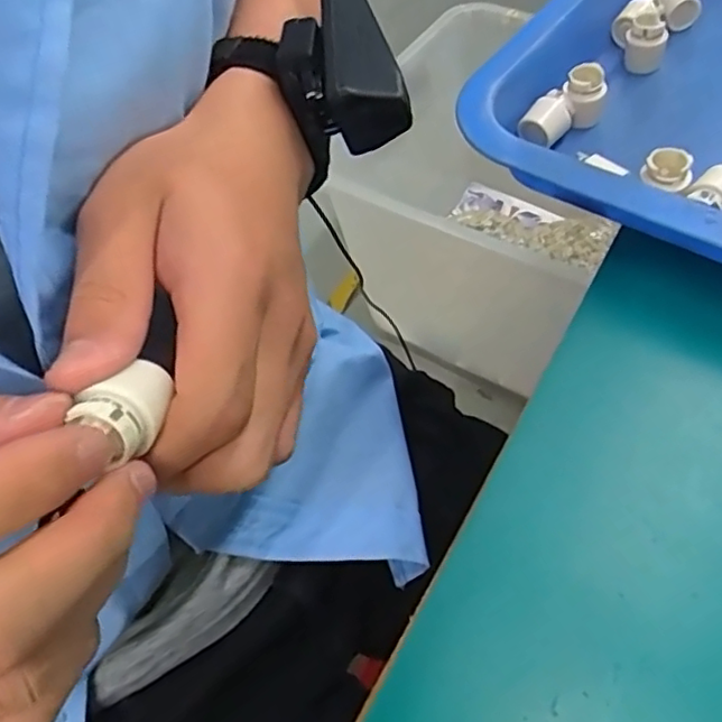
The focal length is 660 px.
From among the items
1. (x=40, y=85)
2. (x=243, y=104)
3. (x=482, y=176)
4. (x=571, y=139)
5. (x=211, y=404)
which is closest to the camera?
(x=40, y=85)

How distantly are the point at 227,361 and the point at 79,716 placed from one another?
249 millimetres

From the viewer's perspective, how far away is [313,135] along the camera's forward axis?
268 millimetres

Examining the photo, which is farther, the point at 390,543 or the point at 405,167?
the point at 405,167

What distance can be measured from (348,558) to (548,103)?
10.43 inches

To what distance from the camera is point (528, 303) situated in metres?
0.946

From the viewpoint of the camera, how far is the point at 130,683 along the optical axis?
0.353 meters

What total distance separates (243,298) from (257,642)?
243 mm

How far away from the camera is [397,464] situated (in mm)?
412

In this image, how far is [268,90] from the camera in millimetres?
255

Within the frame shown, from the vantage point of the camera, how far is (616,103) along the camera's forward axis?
357mm

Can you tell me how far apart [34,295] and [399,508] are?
0.264m

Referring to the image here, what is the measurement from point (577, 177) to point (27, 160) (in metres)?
0.200

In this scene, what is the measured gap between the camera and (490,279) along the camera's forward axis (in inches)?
39.37

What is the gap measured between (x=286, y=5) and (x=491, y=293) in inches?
29.52

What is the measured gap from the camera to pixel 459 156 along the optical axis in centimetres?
129.2

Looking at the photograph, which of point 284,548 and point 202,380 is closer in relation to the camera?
point 202,380

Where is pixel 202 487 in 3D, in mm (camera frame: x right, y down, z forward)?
(-44, 35, 193)

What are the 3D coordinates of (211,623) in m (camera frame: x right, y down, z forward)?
(-0.076, 0.136, 0.358)

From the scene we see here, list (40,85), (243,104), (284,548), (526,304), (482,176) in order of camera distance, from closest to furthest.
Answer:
(40,85), (243,104), (284,548), (526,304), (482,176)

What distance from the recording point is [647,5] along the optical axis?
36.4 cm

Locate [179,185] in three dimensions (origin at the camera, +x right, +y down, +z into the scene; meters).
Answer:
(-0.053, -0.052, 0.200)

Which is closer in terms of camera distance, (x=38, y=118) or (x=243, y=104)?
(x=38, y=118)
